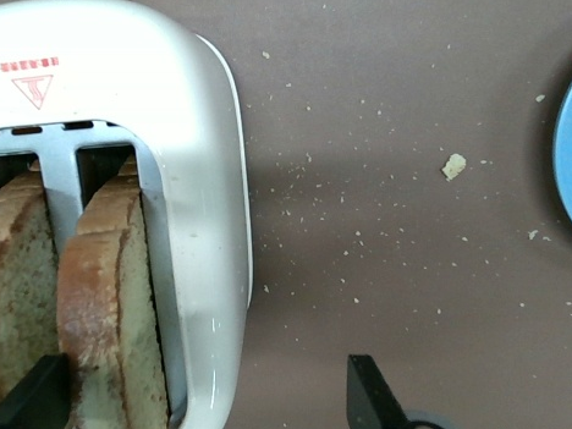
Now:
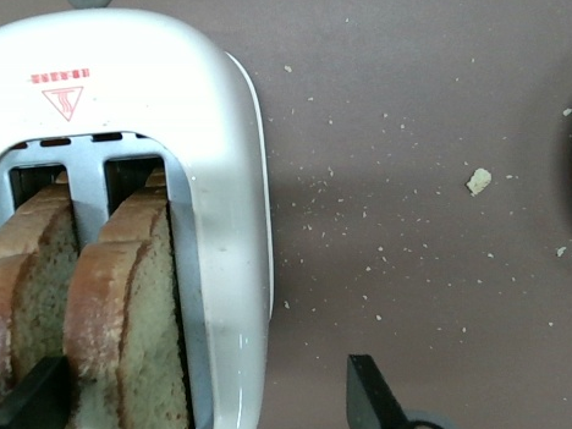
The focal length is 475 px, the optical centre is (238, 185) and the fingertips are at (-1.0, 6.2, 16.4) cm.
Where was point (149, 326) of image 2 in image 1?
[132, 313]
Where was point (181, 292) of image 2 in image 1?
[154, 278]
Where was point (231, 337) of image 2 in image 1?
[203, 321]
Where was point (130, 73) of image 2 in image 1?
[99, 62]
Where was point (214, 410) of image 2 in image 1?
[188, 391]
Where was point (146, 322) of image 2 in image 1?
[130, 308]
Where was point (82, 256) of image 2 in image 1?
[65, 247]
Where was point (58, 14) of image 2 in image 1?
[28, 1]
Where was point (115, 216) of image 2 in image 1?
[91, 207]
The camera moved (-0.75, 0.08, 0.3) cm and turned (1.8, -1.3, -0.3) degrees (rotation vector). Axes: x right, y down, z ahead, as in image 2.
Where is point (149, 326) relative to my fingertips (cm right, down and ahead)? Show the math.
In image 1: (132, 313)
Lens distortion: small
Without the rotation = (132, 313) rotated by (-1.8, 1.3, 0.3) degrees = (142, 328)
Parallax in x = 142 - 149 = -7 px, too small to triangulate
Depth by eye ≈ 16.5 cm
Right of the camera = (x - centre x) × depth / focal length = (149 - 238) × 16.5 / 475 = -3.1 cm
Down from the camera = (y - centre y) × depth / focal length = (326 - 185) × 16.5 / 475 = 4.9 cm
From the fingertips = (right, down, depth) - fingertips = (-3.1, 4.9, 16.5) - (-1.0, 6.2, 16.4) = (-2.1, -1.3, 0.1) cm
Would the fingertips close on that exact spot? maybe
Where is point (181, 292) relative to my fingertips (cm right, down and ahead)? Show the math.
In image 1: (154, 278)
Lens distortion: small
Without the rotation = (154, 278) rotated by (-1.8, 1.3, 0.3) degrees = (164, 293)
Parallax in x = 164 - 181 = -17 px
Pixels from centre = 164 - 238 = -74 px
Depth = (focal length × move right - pixels from centre × move ahead) / parallax = (475 × (-0.75) - (-74) × 0.3) / (-17) = (-356.25 - (-22.2)) / (-17) = -334.05 / (-17) = 19.7 cm
Right of the camera = (x - centre x) × depth / focal length = (181 - 238) × 19.7 / 475 = -2.4 cm
Down from the camera = (y - centre y) × depth / focal length = (292 - 185) × 19.7 / 475 = 4.4 cm
From the fingertips = (right, down, depth) - fingertips = (-2.4, 4.4, 19.7) - (-1.0, 6.2, 16.4) = (-1.4, -1.8, 3.3) cm
Would the fingertips close on that exact spot? no
